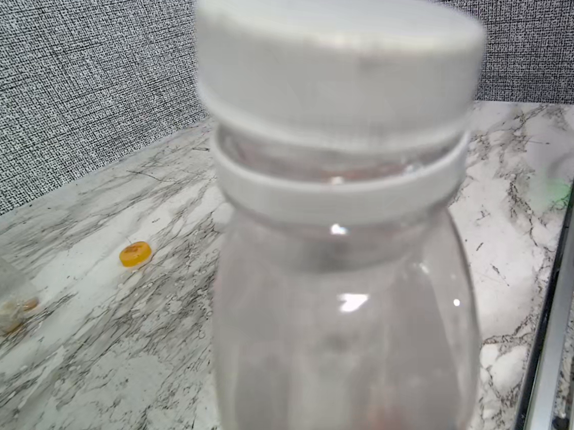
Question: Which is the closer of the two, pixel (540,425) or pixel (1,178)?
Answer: Pixel (540,425)

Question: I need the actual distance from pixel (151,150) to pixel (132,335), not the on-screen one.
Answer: 41.3 centimeters

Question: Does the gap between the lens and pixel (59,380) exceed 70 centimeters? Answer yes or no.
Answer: No

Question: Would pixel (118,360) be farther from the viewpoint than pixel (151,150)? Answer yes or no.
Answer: No

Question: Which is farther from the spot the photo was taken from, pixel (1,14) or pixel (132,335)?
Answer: Pixel (1,14)

